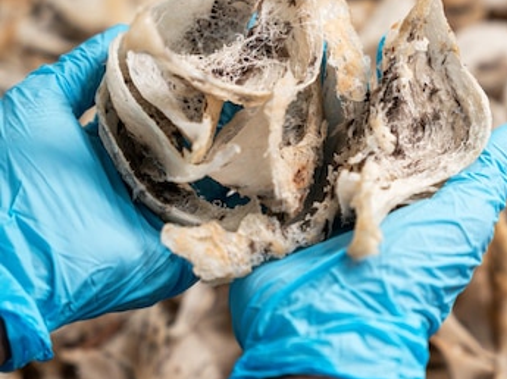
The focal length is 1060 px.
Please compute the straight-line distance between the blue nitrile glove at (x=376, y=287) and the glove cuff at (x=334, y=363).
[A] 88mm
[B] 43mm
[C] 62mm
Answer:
[B] 43mm
